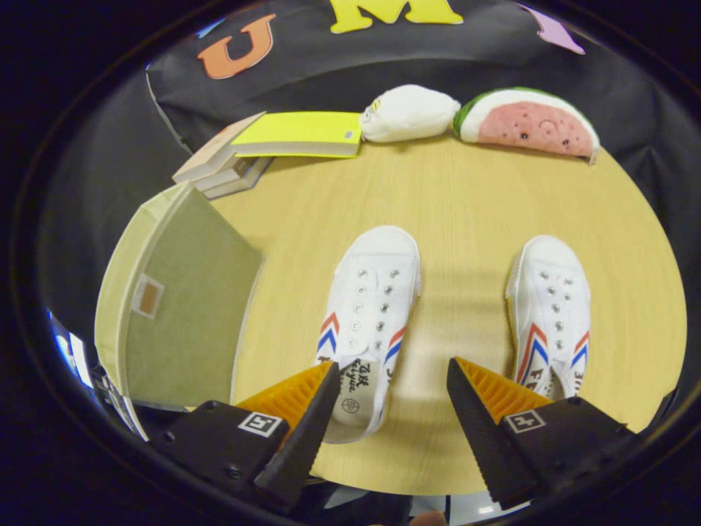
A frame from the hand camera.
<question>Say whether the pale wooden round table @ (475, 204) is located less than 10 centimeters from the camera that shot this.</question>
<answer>nope</answer>
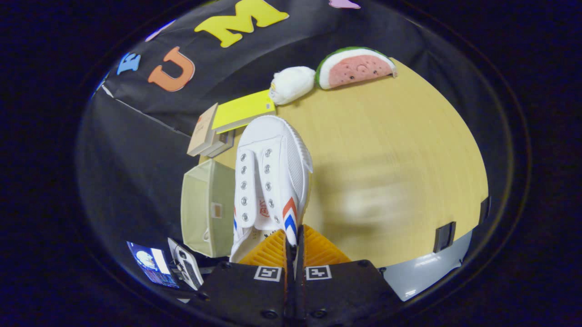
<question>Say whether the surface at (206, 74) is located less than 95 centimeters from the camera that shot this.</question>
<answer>yep</answer>
